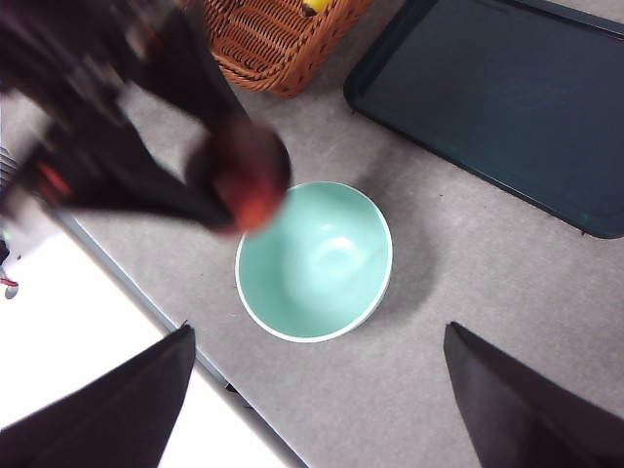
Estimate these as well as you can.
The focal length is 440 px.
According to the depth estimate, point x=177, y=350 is 10.8 centimeters from the camera.
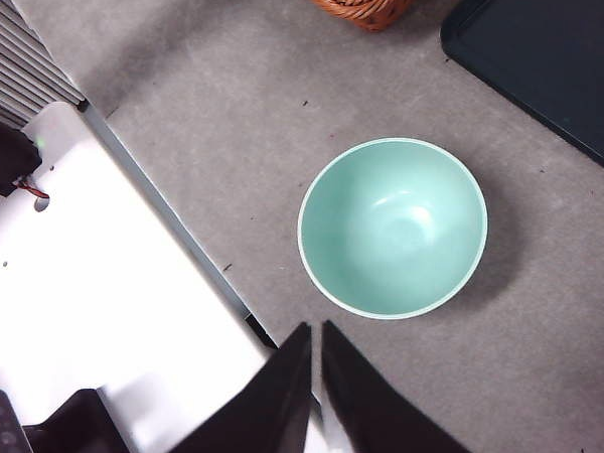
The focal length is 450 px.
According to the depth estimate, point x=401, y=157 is 31.2 centimeters from the camera.
